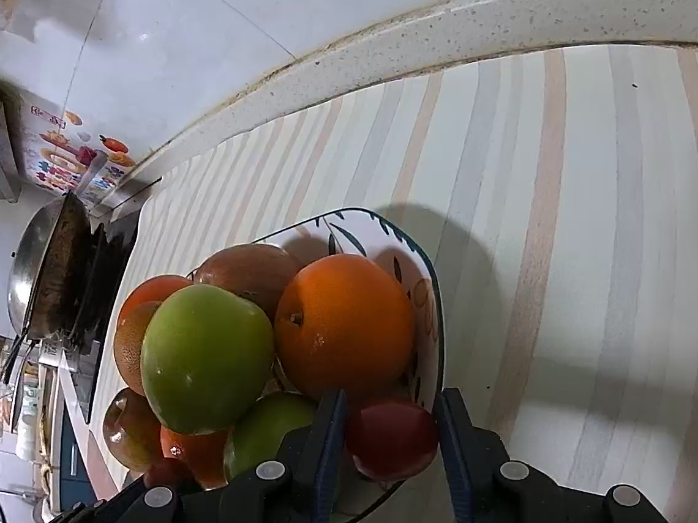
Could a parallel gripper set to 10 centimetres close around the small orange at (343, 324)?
yep

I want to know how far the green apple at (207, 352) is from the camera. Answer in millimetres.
120 millimetres

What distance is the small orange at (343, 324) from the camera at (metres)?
0.132 metres

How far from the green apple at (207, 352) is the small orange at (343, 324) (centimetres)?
4.9 centimetres

